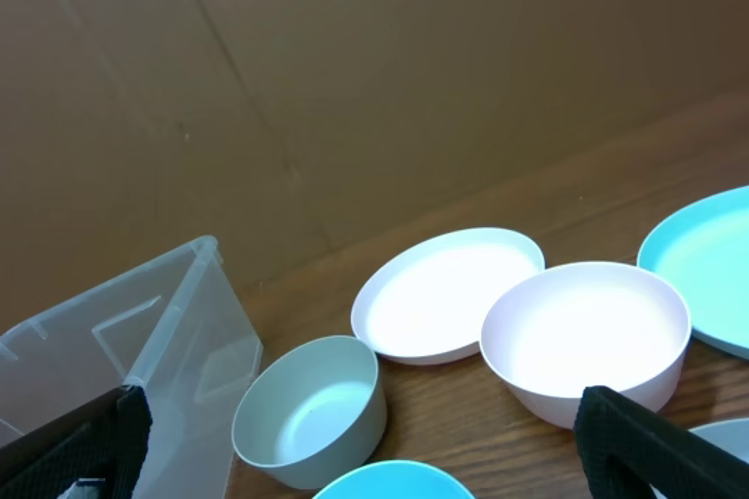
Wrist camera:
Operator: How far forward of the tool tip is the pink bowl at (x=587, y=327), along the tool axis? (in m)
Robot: 0.193 m.
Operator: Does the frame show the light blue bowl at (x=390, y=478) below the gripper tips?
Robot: Yes.
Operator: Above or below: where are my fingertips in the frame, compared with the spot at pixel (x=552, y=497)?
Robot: In the frame, the fingertips are above the spot at pixel (x=552, y=497).
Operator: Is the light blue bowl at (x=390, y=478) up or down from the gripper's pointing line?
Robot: Move the gripper down.
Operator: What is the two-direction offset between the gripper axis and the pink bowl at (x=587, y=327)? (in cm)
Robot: Move 16.1 cm to the right and 11.1 cm down.
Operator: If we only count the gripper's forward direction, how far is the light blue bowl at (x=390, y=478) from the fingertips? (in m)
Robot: Close to 0.098 m.
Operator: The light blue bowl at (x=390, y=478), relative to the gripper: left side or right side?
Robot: I'd say right.
